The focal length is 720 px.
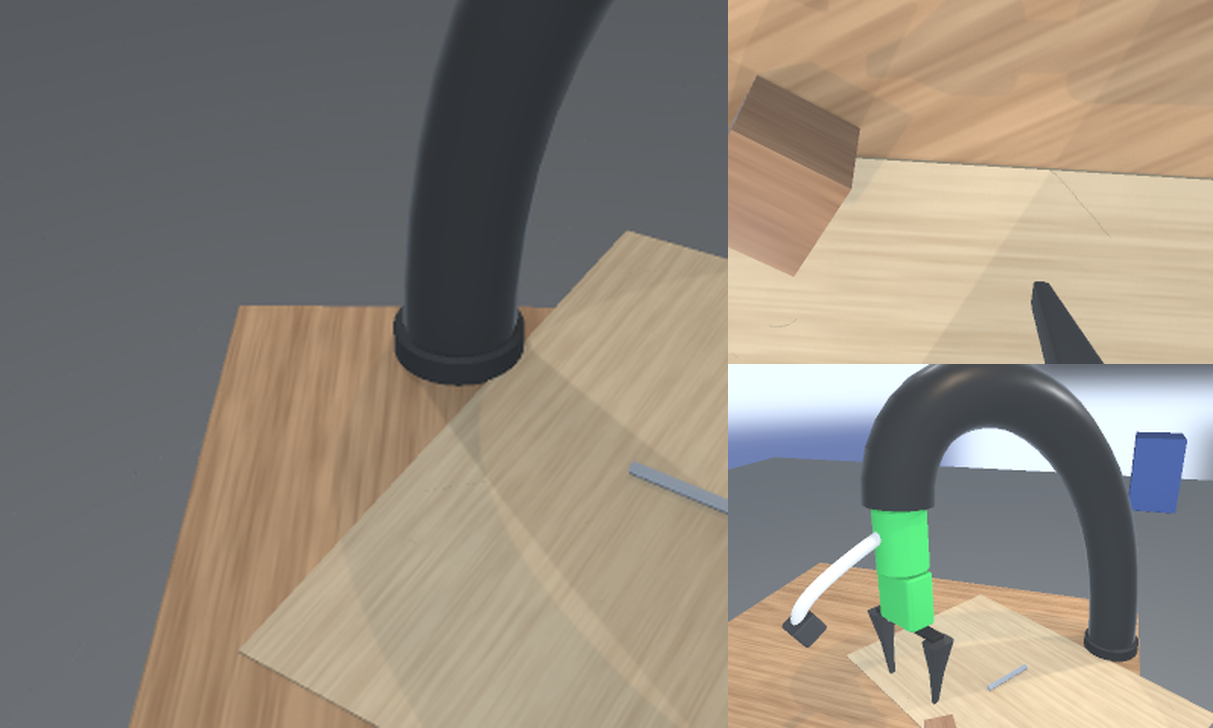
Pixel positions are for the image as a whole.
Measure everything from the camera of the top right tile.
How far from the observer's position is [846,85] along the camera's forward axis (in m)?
0.232

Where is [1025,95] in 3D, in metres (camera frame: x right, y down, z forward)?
(0.018, -0.028, 0.238)

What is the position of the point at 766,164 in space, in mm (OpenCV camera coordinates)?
(-58, -5, 200)

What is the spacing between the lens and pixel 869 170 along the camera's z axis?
24.8 cm

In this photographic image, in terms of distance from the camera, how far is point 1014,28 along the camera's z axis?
22.6 centimetres

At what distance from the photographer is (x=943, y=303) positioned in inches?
11.07

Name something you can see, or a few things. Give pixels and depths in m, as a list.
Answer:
- cube (775, 178): 0.203 m

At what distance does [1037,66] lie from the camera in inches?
9.17

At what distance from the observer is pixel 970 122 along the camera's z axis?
0.242 metres

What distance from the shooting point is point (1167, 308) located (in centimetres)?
28.8

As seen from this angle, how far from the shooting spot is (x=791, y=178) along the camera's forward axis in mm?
203
